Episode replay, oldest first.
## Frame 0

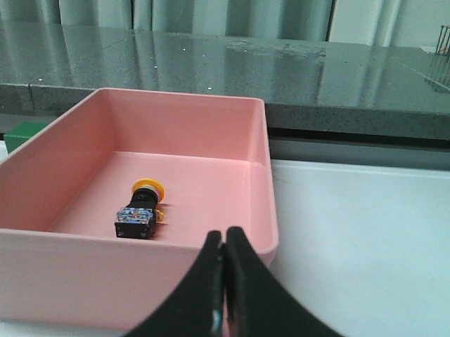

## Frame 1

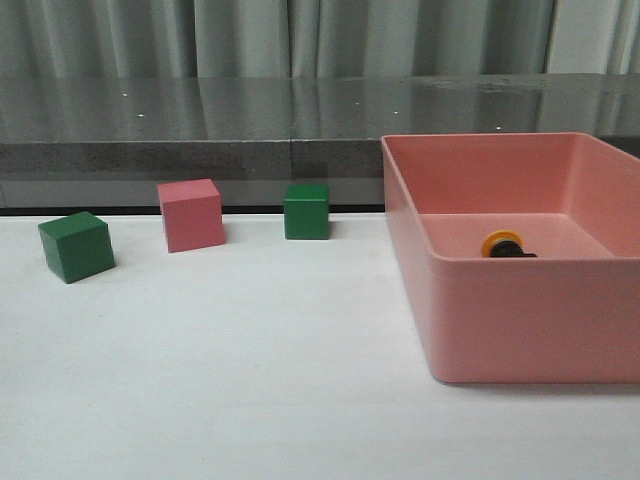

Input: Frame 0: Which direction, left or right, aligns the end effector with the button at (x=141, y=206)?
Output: left
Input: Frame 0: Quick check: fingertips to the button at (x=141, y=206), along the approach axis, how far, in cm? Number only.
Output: 23.6
